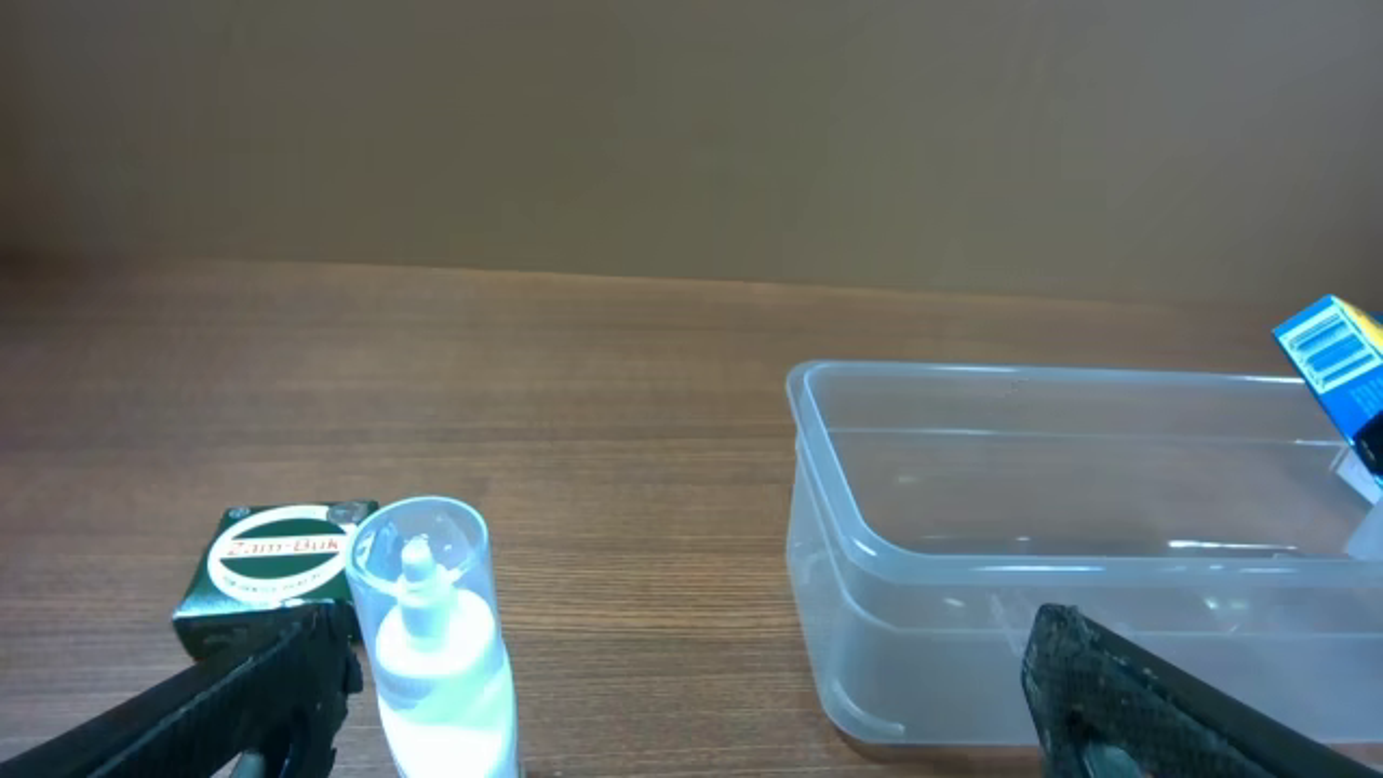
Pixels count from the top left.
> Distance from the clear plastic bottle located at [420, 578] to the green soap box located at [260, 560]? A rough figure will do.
7in
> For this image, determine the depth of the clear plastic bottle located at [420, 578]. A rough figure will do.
6in
